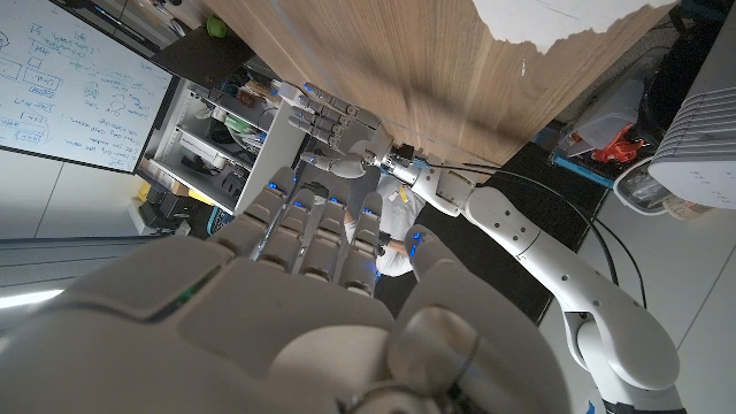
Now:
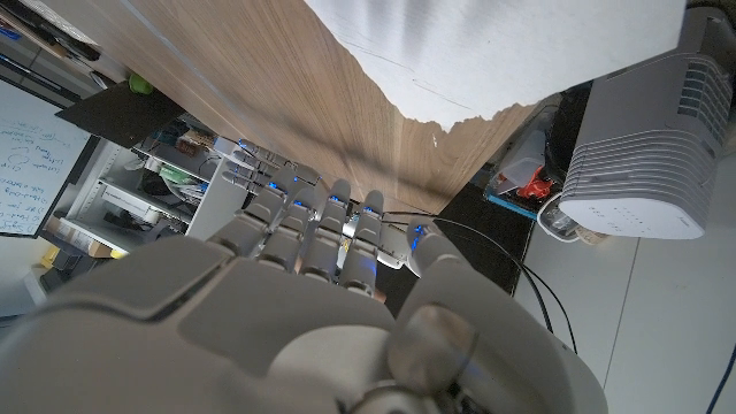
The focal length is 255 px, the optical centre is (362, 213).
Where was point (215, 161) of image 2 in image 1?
[272, 112]
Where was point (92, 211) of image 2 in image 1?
[172, 154]
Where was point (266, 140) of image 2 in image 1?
[329, 83]
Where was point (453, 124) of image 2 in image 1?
[553, 43]
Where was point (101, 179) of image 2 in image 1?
[178, 127]
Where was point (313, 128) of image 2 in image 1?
[384, 63]
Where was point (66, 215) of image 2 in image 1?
[153, 157]
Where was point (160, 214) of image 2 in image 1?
[226, 161]
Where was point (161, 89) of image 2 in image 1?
[236, 29]
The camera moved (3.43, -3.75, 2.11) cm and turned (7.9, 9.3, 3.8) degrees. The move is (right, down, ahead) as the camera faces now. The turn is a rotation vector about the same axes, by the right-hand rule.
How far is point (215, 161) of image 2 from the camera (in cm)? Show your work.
Same point in image 1: (272, 112)
Lens distortion: small, but non-square pixels can throw off triangulation
Estimated depth ≈ 189.6 cm
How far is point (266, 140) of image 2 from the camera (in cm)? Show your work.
Same point in image 1: (329, 83)
Lens distortion: small, but non-square pixels can throw off triangulation
Estimated depth ≈ 65.0 cm
